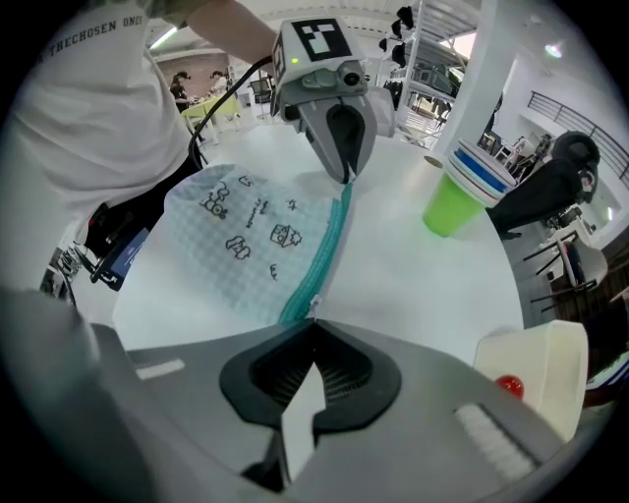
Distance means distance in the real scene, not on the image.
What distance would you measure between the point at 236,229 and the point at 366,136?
7.05 inches

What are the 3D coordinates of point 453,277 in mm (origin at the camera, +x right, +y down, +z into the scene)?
(159, 33, 136)

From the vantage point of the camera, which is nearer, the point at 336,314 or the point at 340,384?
the point at 340,384

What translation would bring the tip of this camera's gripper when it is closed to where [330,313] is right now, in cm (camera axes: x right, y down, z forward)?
(1.7, 0.1, 1.0)

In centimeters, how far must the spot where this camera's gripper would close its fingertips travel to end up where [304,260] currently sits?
4.9

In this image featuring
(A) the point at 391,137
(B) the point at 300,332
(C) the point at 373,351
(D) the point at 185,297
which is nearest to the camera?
(C) the point at 373,351

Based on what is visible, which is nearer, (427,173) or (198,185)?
(198,185)

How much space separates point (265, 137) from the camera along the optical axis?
30.2 cm

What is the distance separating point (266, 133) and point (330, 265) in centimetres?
39.6

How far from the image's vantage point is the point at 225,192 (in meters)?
0.125

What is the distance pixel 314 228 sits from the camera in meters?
0.141

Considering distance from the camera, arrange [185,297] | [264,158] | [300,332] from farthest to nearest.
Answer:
[264,158]
[185,297]
[300,332]

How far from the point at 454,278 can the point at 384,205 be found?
5.05 inches

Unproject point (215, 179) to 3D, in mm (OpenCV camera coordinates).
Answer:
(-118, -80, 139)

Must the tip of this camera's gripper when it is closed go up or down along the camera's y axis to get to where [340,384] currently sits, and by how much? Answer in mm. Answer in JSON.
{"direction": "down", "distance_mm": 28}

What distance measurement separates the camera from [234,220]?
12.6 centimetres

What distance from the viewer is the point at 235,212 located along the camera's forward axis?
12.7 cm

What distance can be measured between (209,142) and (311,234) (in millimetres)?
3256

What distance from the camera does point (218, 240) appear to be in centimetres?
11.6

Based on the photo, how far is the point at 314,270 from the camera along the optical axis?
126 millimetres

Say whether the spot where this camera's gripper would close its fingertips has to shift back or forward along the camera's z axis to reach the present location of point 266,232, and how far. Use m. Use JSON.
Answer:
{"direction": "forward", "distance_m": 0.026}

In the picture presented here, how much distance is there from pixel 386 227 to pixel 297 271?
11.9 cm

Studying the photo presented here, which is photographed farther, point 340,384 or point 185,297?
point 185,297

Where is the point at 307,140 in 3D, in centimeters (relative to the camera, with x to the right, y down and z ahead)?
(-2.6, -24.5, 28.9)

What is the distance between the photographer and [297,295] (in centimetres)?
11.6

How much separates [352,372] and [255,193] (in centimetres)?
16.8

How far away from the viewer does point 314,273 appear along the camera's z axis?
4.90 inches
